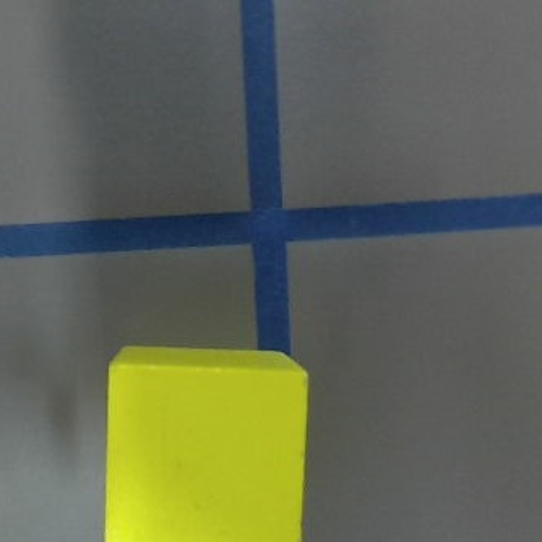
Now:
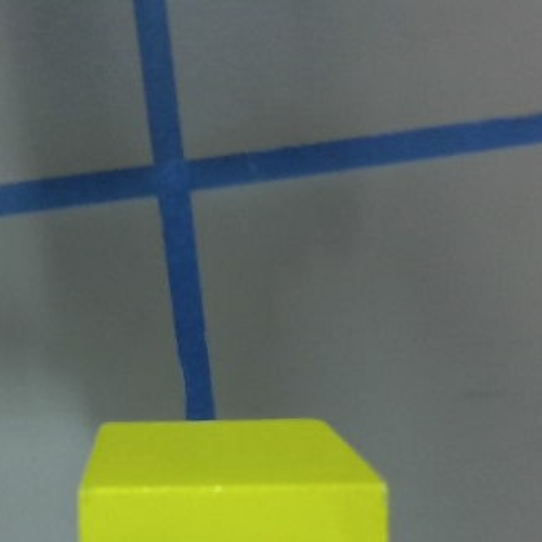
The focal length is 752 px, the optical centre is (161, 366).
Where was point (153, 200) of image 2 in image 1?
[247, 247]
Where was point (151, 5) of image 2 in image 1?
[261, 49]
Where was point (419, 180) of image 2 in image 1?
[528, 247]
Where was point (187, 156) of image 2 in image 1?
[285, 205]
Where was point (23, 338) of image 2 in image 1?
[97, 382]
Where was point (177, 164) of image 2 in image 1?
[275, 213]
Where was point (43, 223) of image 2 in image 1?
[129, 264]
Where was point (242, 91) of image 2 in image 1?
[348, 142]
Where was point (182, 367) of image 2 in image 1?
hidden
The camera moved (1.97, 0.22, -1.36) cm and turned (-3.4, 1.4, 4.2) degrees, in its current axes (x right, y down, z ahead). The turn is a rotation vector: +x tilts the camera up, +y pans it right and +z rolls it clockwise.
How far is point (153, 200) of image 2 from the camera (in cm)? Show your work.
Same point in image 1: (247, 247)
Lens distortion: small
With the camera's turn undone = (247, 247) rotated by (3.4, -1.4, -4.2) degrees = (219, 196)
Shift in x = 219 - 153 = 66 px
Pixels from centre = 219 - 161 = 58 px
Depth = (focal length * move right - pixels from centre * move ahead) / shift = (752 * 1.97 - 58 * (-1.36)) / 66 = (1481.44 - (-78.88)) / 66 = 1560.32 / 66 = 23.6 cm
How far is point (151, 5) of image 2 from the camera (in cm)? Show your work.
Same point in image 1: (261, 49)
Lens distortion: small
With the camera's turn undone = (261, 49) rotated by (3.4, -1.4, -4.2) degrees = (219, -10)
Shift in x = 219 - 151 = 68 px
Pixels from centre = 219 - 161 = 58 px
Depth = (focal length * move right - pixels from centre * move ahead) / shift = (752 * 1.97 - 58 * (-1.36)) / 68 = (1481.44 - (-78.88)) / 68 = 1560.32 / 68 = 22.9 cm
